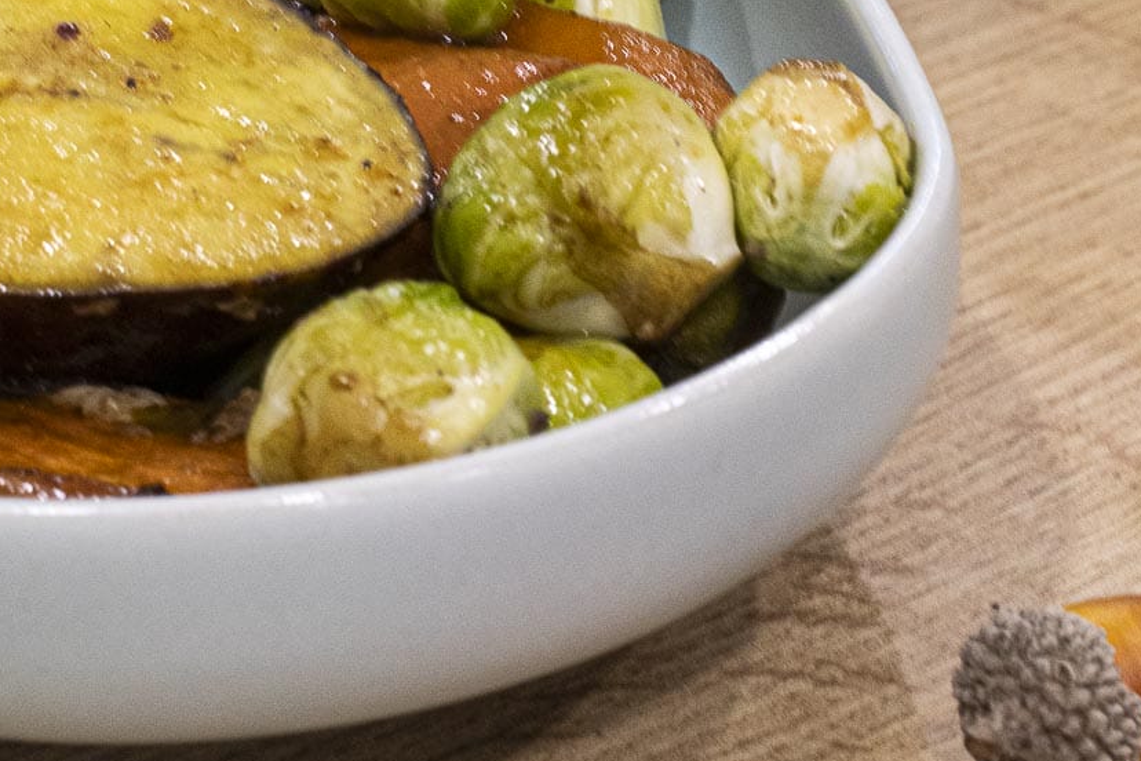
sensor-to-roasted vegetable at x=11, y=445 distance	0.40 m
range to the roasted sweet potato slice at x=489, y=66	0.44 m
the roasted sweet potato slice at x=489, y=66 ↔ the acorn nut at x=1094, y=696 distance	0.09 m
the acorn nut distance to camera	0.41 m
